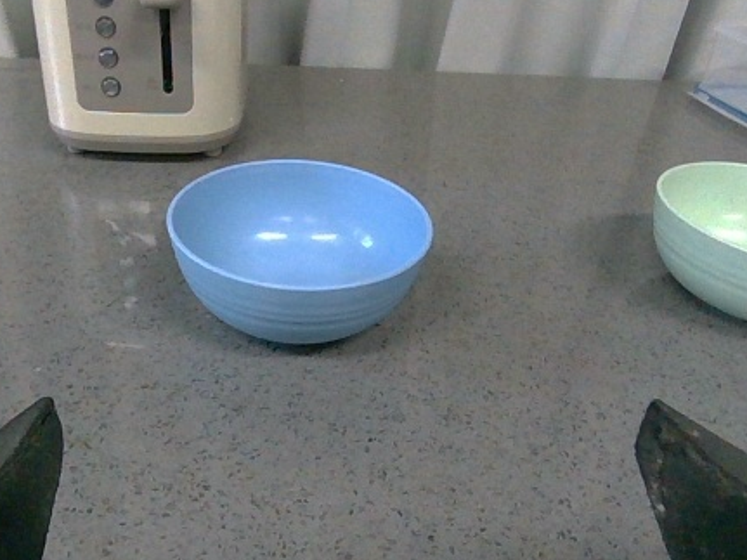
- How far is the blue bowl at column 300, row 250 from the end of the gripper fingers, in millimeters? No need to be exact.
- Around 322 millimetres.
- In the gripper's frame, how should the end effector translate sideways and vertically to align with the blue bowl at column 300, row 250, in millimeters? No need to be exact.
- 5 millimetres to the right, 127 millimetres down.
